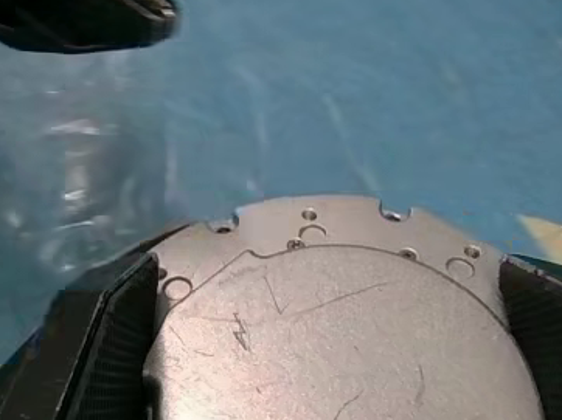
Find the distance between the lid @ 333,386 and the camera. [centimeters] Leave out the unit. 8.1
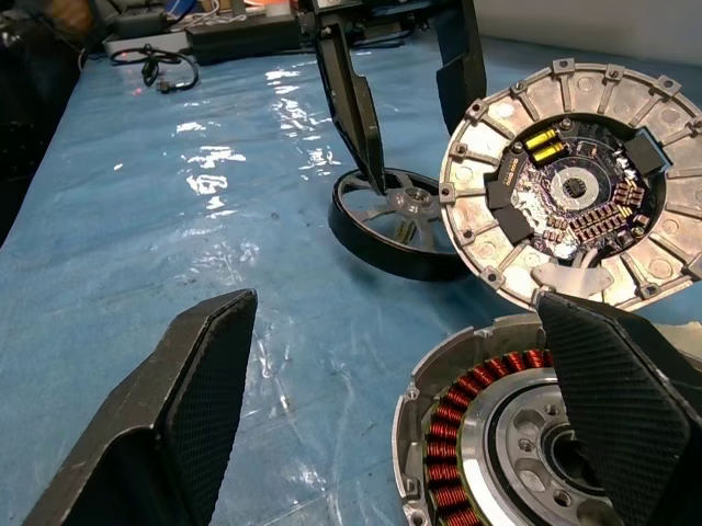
Find the distance between the motor housing @ 494,439 and the camera. [centimeters] Leave out the unit. 11.3
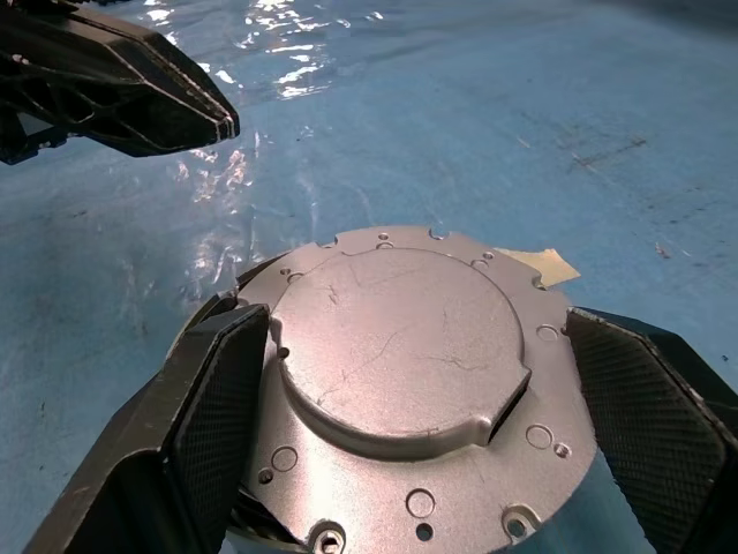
Find the distance between the flat silvery-grey metal lid @ 405,381 and the camera. [centimeters] Leave out the unit. 8.5
